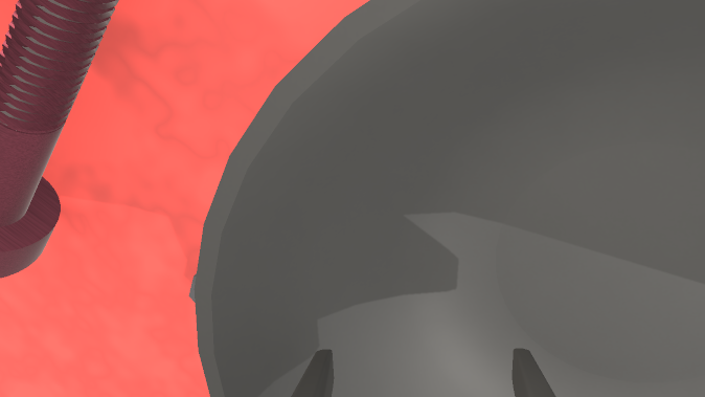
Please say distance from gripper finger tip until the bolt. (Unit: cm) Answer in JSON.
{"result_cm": 9.6}
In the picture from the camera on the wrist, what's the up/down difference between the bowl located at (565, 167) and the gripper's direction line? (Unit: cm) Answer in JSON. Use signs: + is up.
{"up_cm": 3.4}
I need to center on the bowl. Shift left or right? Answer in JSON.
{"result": "right"}
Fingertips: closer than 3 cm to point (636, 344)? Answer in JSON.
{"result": false}
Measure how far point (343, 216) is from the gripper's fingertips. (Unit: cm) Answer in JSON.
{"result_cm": 3.2}
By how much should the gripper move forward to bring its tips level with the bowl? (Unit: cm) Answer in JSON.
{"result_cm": 1.7}
